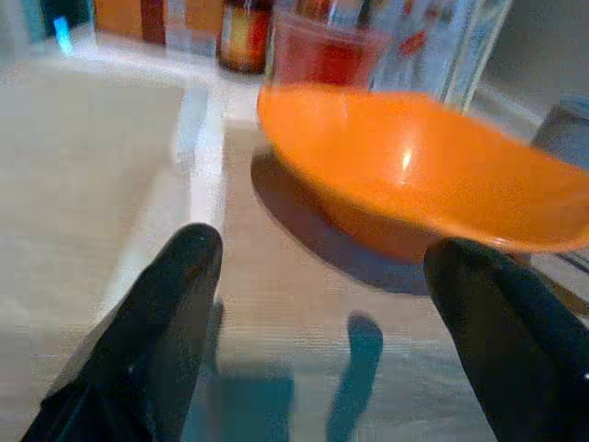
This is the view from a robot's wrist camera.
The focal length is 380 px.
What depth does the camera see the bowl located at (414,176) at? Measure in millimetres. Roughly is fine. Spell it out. Two hundred eighty-two millimetres.
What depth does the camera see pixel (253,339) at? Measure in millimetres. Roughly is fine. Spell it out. One hundred fifty-seven millimetres.
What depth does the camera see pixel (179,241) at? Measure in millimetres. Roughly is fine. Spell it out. Eighty-eight millimetres.
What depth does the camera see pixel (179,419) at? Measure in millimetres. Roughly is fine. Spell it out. Seventy-four millimetres.
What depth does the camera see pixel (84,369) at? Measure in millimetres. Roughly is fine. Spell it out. Fifty-eight millimetres.
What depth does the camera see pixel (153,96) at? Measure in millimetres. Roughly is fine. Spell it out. Three hundred eighty-five millimetres.
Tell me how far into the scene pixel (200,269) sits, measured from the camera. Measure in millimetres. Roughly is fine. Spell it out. Eighty-one millimetres.
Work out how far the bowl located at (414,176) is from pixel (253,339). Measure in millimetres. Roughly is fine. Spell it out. One hundred eighty-four millimetres.
